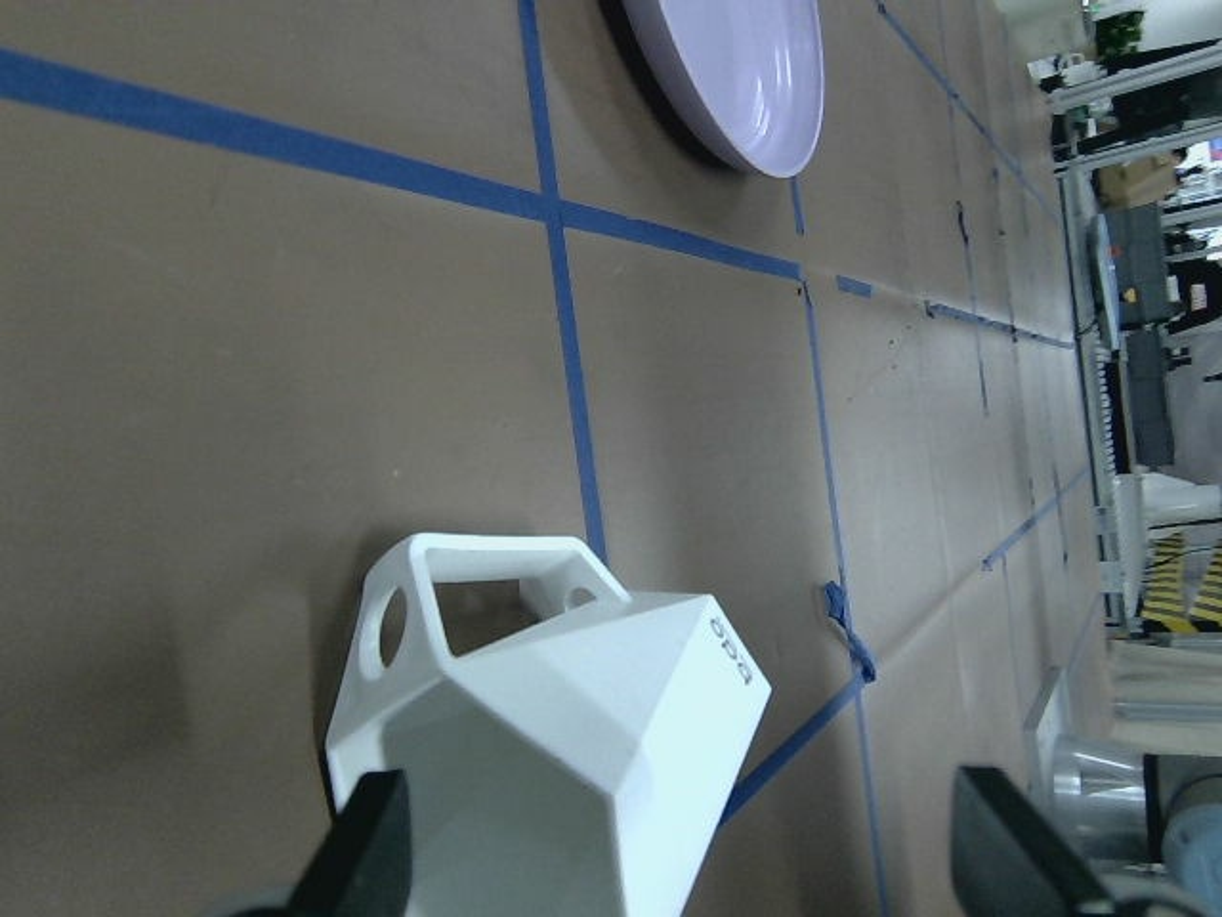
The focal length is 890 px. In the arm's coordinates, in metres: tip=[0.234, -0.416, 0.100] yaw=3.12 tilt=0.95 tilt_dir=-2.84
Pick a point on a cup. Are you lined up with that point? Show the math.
Cup: at (554, 755)
Going straight down, the gripper lands at: (563, 763)
Offset right in the image ≈ -0.001 m
Offset up in the image ≈ 0.001 m
Image right, in the arm's axes = (cos(yaw), sin(yaw)) = (cos(3.12), sin(3.12)) = (-1.000, 0.022)
Image up, in the arm's axes = (-sin(yaw), cos(yaw)) = (-0.022, -1.000)
Move = offset right × image right + offset up × image up = -0.001 × (-1.000, 0.022) + 0.001 × (-0.022, -1.000) = (0.001, -0.001) m
New position = tip + move = (0.234, -0.416) + (0.001, -0.001) = (0.235, -0.417) m
Length of the move = √(0.001² + (-0.001)²) = 0.001 m
Lined up (within 0.02 m)? 0.001 < 0.02, so yes
